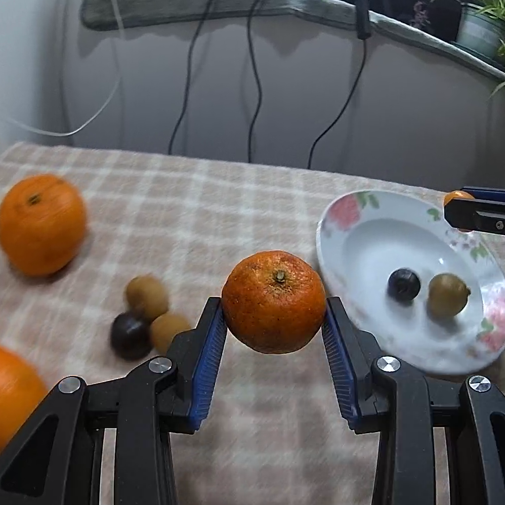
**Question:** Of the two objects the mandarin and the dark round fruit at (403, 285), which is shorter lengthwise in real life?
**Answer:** dark round fruit

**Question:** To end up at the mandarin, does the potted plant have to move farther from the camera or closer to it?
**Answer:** closer

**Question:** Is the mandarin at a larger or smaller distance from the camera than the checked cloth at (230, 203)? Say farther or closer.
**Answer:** closer

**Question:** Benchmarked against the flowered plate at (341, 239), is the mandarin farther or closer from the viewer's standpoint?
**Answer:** closer

